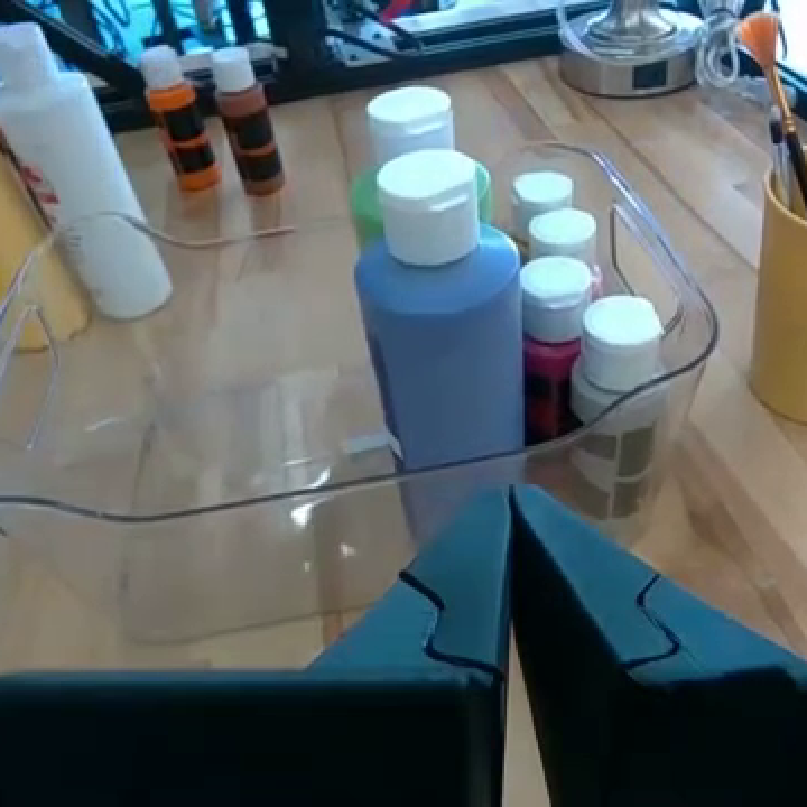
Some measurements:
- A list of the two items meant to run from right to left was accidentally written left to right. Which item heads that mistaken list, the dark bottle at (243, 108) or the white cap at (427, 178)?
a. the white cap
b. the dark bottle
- b
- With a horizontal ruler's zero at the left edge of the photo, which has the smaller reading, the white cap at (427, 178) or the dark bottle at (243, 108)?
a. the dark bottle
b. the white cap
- a
